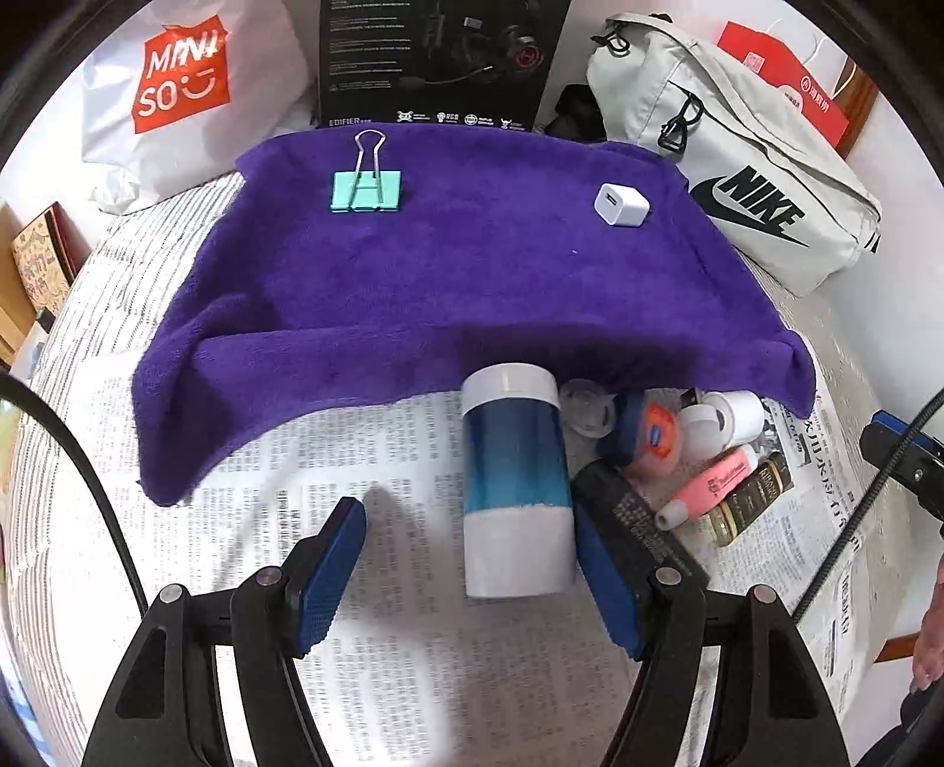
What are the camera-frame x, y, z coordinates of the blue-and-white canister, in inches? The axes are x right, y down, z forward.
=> (0.6, 1.1, 3.9)
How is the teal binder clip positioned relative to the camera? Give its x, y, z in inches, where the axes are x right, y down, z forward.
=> (-2.2, -5.3, 7.4)
